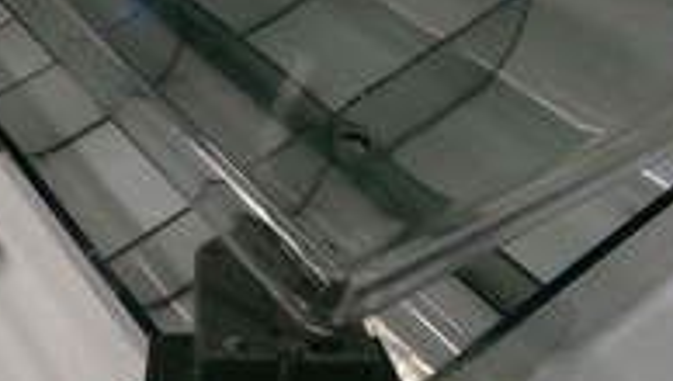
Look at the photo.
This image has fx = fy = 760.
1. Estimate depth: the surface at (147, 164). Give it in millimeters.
188 millimeters
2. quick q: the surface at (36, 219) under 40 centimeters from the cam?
Yes
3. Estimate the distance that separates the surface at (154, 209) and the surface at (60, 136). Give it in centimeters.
3.9 centimeters
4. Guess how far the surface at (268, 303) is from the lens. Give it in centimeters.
8.5 centimeters
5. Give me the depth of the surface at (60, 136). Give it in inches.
7.7 inches
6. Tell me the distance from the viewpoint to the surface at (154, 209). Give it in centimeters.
17.9 centimeters
